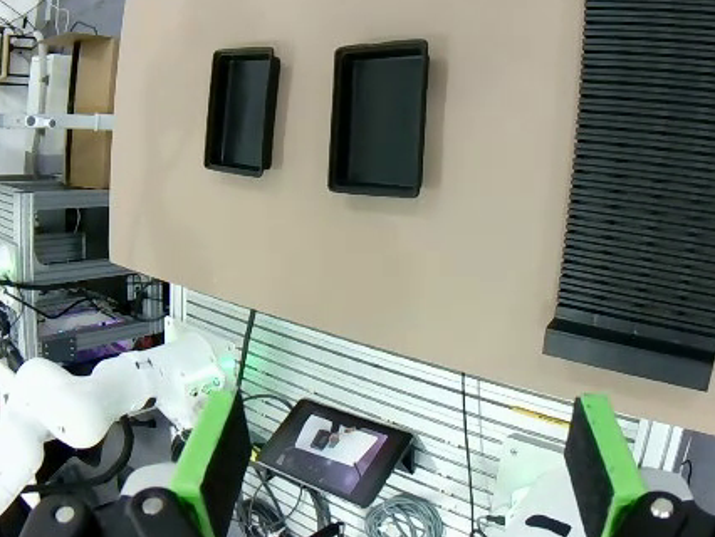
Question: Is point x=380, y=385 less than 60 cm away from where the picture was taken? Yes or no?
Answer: no

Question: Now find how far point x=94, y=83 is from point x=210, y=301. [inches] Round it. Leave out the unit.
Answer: 57

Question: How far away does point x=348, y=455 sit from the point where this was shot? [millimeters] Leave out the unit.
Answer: 947

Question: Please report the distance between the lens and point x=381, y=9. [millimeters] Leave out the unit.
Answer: 733

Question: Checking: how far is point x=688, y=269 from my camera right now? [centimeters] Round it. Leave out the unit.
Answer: 53

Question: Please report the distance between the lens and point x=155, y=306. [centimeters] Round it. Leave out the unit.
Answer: 251

